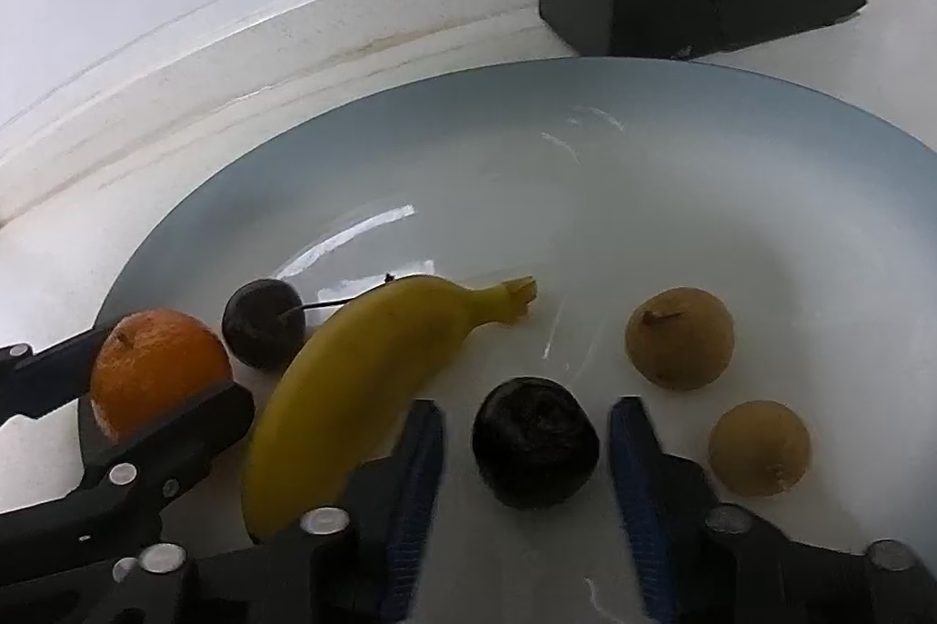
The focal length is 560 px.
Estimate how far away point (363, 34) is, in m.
0.291
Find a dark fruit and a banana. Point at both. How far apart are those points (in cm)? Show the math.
Dark fruit: at (533, 443), depth: about 10.9 cm
Banana: at (357, 373), depth: about 13.0 cm
Offset across the image: about 4.3 cm
Depth offset = 13.0 - 10.9 = 2.1 cm
Straight-line distance = sqrt(offset across the image^2 + depth offset^2) = sqrt(4.3^2 + 2.1^2) = 4.8 cm
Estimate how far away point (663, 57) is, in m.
0.237
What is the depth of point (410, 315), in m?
0.141
